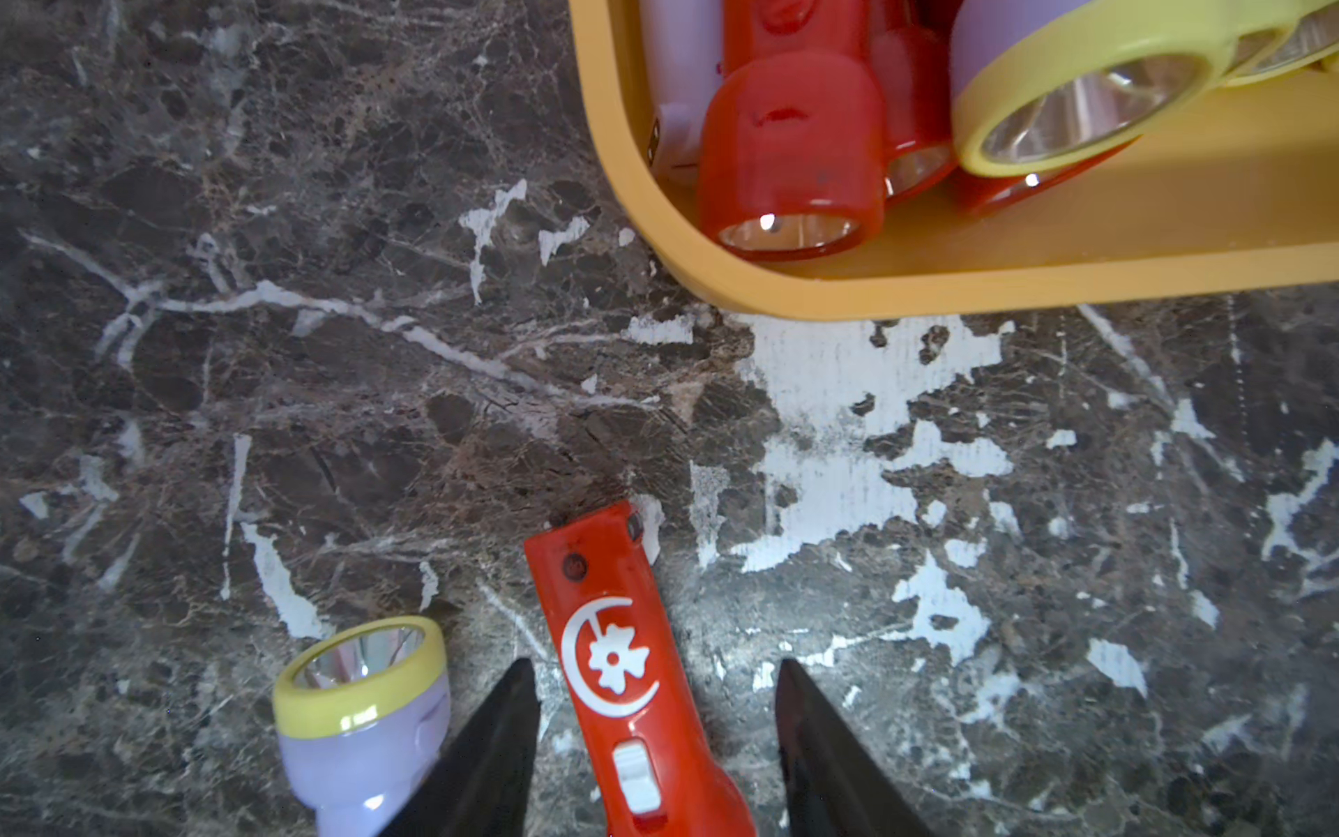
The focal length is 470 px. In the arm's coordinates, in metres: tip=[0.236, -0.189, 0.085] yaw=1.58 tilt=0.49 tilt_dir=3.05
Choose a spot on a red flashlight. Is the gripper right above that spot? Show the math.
Red flashlight: pixel (792, 129)
Spot straight below the gripper: (648, 606)
Gap right in the image ≈ 0.030 m
Gap up in the image ≈ 0.109 m
Image right, in the arm's axes = (cos(yaw), sin(yaw)) = (cos(1.58), sin(1.58)) = (-0.009, 1.000)
Image up, in the arm's axes = (-sin(yaw), cos(yaw)) = (-1.000, -0.009)
Move = gap right × image right + gap up × image up = 0.030 × (-0.009, 1.000) + 0.109 × (-1.000, -0.009) = (-0.109, 0.029) m
Target = tip + move = (0.236, -0.189) + (-0.109, 0.029) = (0.127, -0.160) m
Distance to move = √((-0.109)² + 0.029²) = 0.113 m
Lined up (within 0.02 m)? 0.113 ≥ 0.02, so no
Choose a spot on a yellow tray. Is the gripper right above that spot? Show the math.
Yellow tray: pixel (1211, 210)
Spot straight below the gripper: (648, 606)
Gap right in the image ≈ 0.204 m
Gap up in the image ≈ 0.120 m
Image right, in the arm's axes = (cos(yaw), sin(yaw)) = (cos(1.58), sin(1.58)) = (-0.009, 1.000)
Image up, in the arm's axes = (-sin(yaw), cos(yaw)) = (-1.000, -0.009)
Move = gap right × image right + gap up × image up = 0.204 × (-0.009, 1.000) + 0.120 × (-1.000, -0.009) = (-0.122, 0.203) m
Target = tip + move = (0.236, -0.189) + (-0.122, 0.203) = (0.114, 0.014) m
Distance to move = √((-0.122)² + 0.203²) = 0.237 m
Lined up (within 0.02 m)? 0.237 ≥ 0.02, so no
